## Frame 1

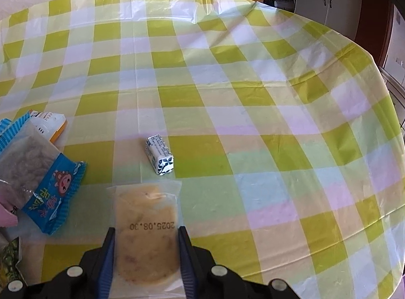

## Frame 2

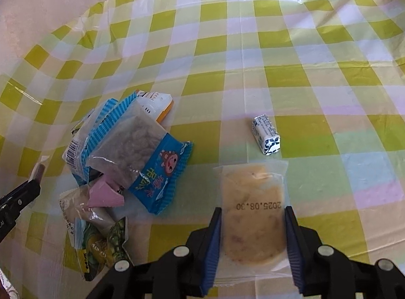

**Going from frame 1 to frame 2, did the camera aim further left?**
yes

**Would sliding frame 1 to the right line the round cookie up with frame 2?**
yes

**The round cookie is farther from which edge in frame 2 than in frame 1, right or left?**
left

